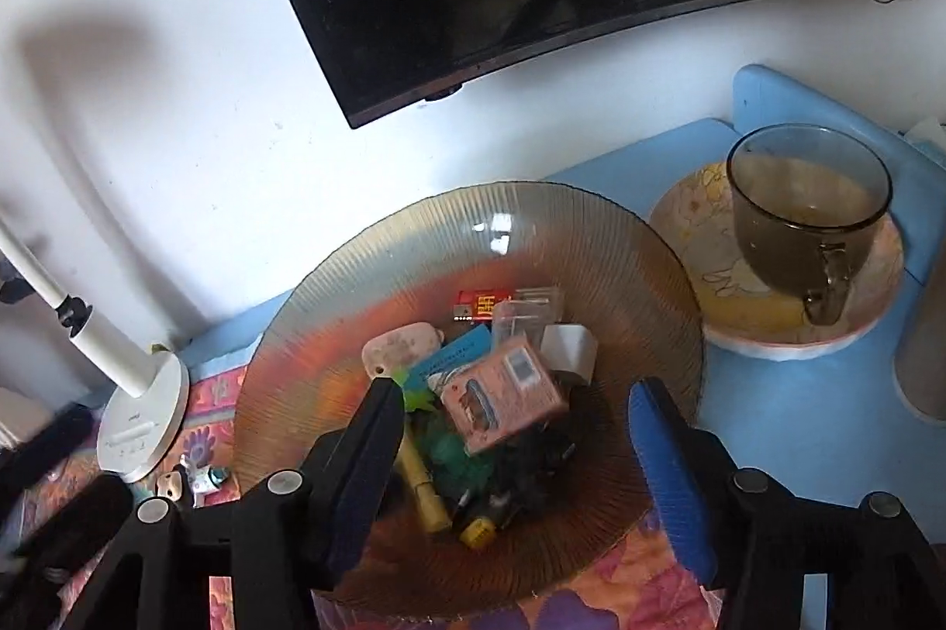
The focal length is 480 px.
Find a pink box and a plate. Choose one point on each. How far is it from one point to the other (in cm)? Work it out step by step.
Pink box: pixel (504, 398), depth ≈ 24.4 cm
Plate: pixel (701, 242), depth ≈ 32.8 cm
Gap across the image ≈ 16.5 cm
Depth gap = 32.8 − 24.4 = 8.4 cm
Total distance = √(gap across the image² + depth gap²) = √(16.5² + 8.4²) = 18.5 cm
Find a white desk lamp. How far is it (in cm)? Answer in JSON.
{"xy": [136, 414], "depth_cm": 35.9}
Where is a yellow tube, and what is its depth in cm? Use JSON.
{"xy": [422, 491], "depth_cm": 22.2}
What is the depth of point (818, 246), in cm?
21.4
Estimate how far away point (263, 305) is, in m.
0.459
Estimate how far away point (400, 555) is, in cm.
20.6
